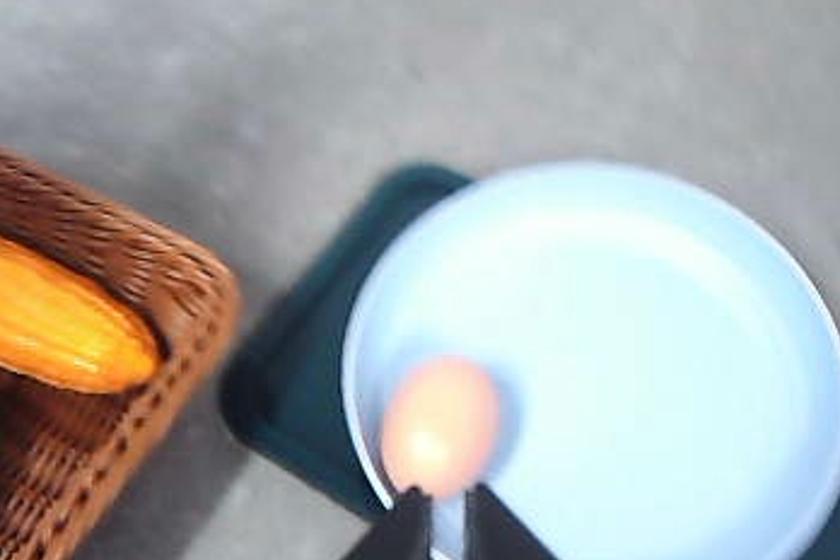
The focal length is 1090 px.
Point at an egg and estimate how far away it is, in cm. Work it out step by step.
Location: (440, 416)
Endpoints: (385, 413), (495, 438)
Span in the image = sqrt((495 - 385)**2 + (438 - 413)**2) = 113 px
Physical span ~ 4.3 cm
Distance = focal length * physical span / span in the image = 1090 * 4.3 / 113 = 41.5 cm
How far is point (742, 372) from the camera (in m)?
0.455
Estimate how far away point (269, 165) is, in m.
0.537
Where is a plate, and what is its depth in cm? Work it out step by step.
Location: (660, 348)
Endpoints: (381, 263), (837, 494)
Span in the image = sqrt((837 - 381)**2 + (494 - 263)**2) = 511 px
Physical span ~ 20.1 cm
Distance = focal length * physical span / span in the image = 1090 * 20.1 / 511 = 42.9 cm
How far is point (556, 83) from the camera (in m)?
0.566
